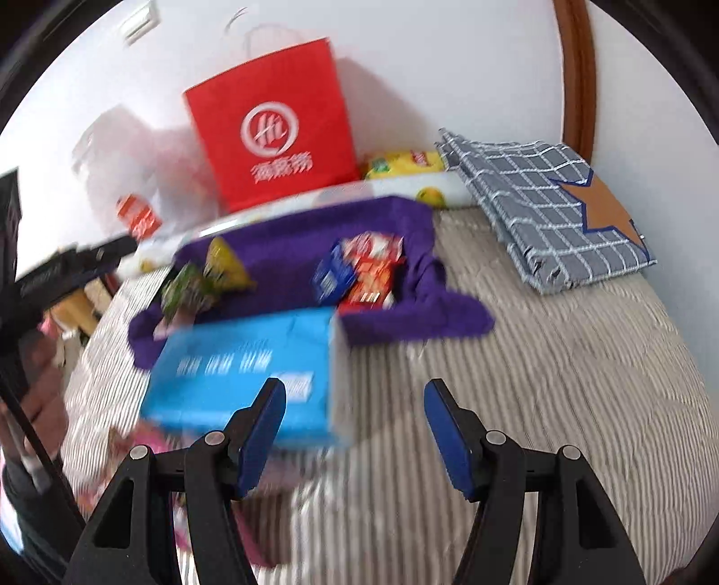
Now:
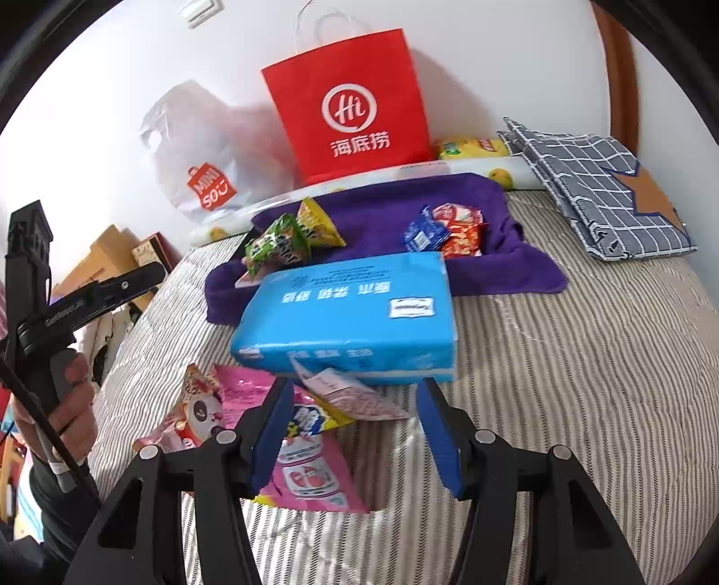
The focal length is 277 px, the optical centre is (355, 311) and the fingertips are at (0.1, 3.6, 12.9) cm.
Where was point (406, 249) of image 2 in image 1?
[310, 298]
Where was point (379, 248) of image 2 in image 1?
[287, 293]
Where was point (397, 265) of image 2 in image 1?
[282, 331]
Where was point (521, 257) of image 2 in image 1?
[434, 305]
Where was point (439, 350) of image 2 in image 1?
[315, 431]
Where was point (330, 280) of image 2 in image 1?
[219, 346]
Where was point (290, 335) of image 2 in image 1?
[183, 407]
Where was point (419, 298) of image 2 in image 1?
[298, 372]
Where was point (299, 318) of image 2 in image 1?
[190, 390]
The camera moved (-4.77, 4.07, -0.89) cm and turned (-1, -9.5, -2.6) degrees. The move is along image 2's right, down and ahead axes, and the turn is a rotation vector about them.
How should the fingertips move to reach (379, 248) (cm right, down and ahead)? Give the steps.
Same point in image 1: (287, 293)
Lens distortion: small
Without the rotation = (287, 293) rotated by (1, 9.5, 2.6) degrees = (335, 287)
Shift in x = 335 - 379 = -44 px
Pixels from centre = 335 - 355 = -20 px
Depth = (focal length × move right - pixels from centre × move ahead) / shift = (277 × (-4.77) - (-20) × (-0.89)) / (-44) = (-1321.29 - 17.8) / (-44) = -1339.09 / (-44) = 30.4 cm
Right of the camera ≈ 2.7 cm
Down from the camera ≈ -7.1 cm
Offset = (right, down, depth) - fingertips = (2.7, -7.1, 30.4) - (0.1, 3.6, 12.9) = (2.6, -10.7, 17.5) cm
Between the fingers? no
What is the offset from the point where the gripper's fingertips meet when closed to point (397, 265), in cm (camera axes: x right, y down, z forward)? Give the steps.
Same point in image 1: (282, 331)
Lens distortion: small
Without the rotation = (282, 331) rotated by (1, 9.5, 2.6) degrees = (329, 323)
Shift in x = 329 - 397 = -68 px
Pixels from centre = 329 - 355 = -26 px
Depth = (focal length × move right - pixels from centre × move ahead) / shift = (277 × (-4.77) - (-26) × (-0.89)) / (-68) = (-1321.29 - 23.14) / (-68) = -1344.43 / (-68) = 19.8 cm
Right of the camera = (x - centre x) × depth / focal length = (397 - 355) × 19.8 / 277 = 3.0 cm
Down from the camera = (y - centre y) × depth / focal length = (265 - 311) × 19.8 / 277 = -3.3 cm
Offset = (right, down, depth) - fingertips = (3.0, -3.3, 19.8) - (0.1, 3.6, 12.9) = (2.9, -6.9, 6.9) cm
Between the fingers? no
